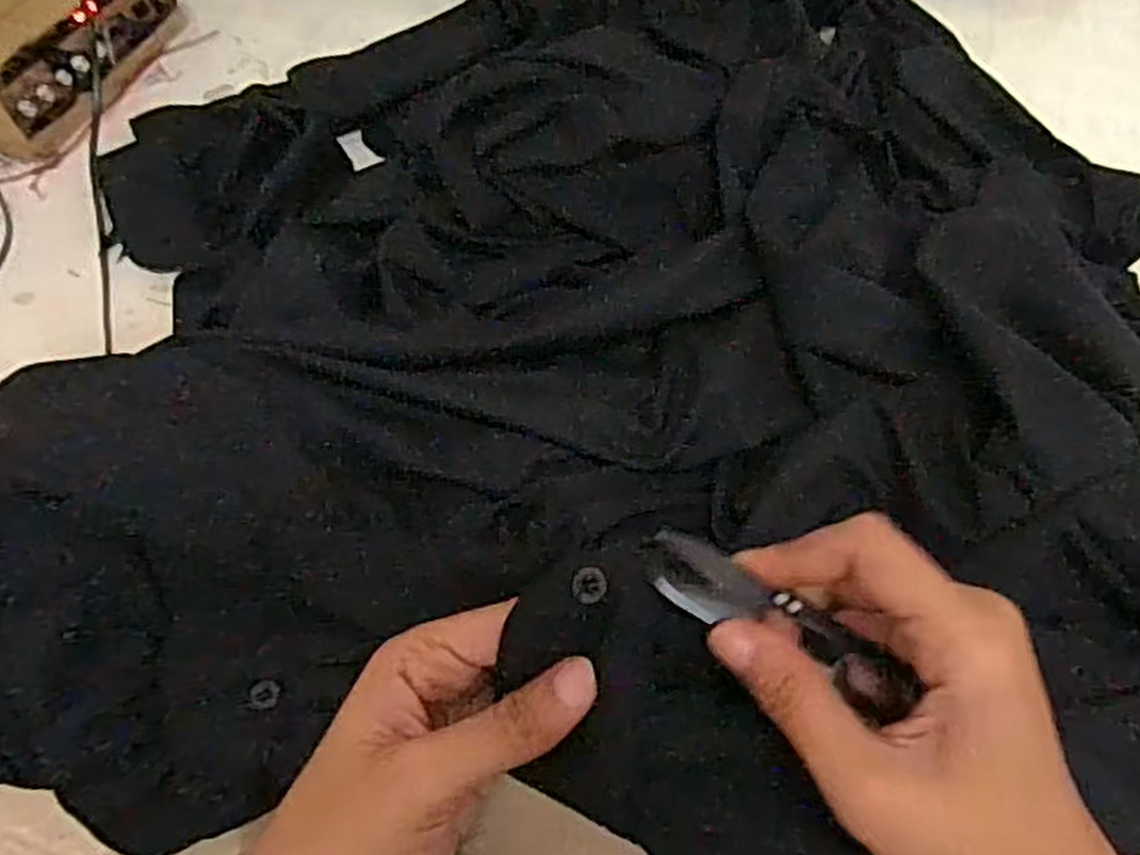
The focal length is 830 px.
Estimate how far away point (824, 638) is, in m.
0.259
